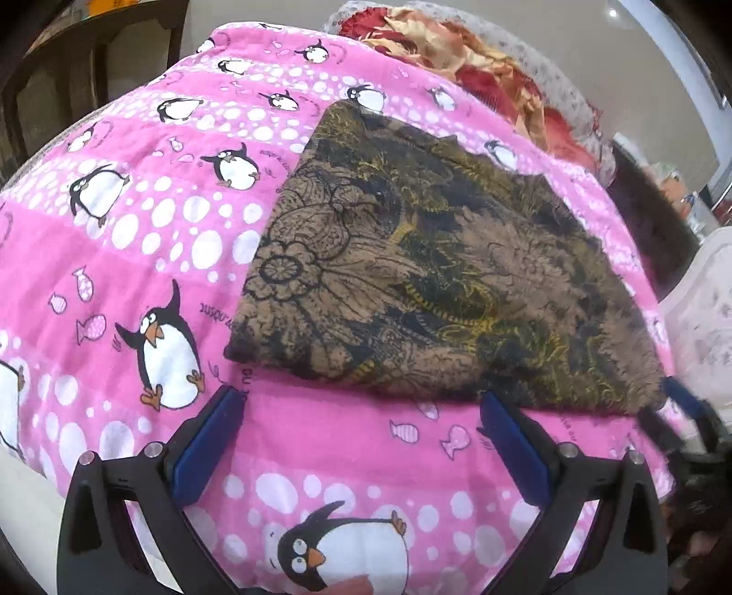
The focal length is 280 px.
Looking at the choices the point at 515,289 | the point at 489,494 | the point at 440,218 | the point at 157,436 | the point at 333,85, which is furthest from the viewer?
the point at 333,85

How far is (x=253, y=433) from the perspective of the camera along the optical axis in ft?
0.31

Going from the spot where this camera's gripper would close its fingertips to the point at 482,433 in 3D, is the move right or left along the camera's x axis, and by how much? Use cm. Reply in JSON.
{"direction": "right", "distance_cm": 6.2}

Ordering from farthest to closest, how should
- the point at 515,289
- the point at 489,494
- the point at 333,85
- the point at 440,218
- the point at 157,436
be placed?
1. the point at 333,85
2. the point at 440,218
3. the point at 515,289
4. the point at 489,494
5. the point at 157,436

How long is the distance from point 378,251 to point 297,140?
148 millimetres

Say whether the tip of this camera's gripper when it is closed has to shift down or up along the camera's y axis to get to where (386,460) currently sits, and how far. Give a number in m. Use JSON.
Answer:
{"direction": "down", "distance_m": 0.030}

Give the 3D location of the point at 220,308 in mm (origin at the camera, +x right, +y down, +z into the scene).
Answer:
(-66, 1, 119)

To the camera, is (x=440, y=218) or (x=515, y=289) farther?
(x=440, y=218)

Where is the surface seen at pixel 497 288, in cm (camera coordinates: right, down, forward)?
(7.7, -1.0, 14.6)

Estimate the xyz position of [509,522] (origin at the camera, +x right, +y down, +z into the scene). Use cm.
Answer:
(7.0, 10.3, 9.1)

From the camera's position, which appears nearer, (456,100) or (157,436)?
(157,436)

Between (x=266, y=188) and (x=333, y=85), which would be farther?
(x=333, y=85)

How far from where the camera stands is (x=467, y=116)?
30.7cm

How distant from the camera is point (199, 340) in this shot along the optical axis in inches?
4.26

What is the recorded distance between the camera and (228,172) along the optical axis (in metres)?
0.17

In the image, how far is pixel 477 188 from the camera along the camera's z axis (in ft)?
0.76

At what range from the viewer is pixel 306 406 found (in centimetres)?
10.9

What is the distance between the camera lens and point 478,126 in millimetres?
308

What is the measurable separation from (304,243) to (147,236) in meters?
0.10

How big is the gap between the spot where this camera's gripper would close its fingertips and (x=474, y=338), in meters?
0.06

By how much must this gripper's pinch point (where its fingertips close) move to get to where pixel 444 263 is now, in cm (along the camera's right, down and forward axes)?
(4.5, -5.8, 1.5)

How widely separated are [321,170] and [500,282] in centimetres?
12.2

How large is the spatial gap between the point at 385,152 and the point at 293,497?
0.808 feet

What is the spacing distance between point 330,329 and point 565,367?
148mm

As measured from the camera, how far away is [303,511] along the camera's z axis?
8.3cm

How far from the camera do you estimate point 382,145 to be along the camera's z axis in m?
0.23

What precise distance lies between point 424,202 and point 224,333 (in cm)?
15.9
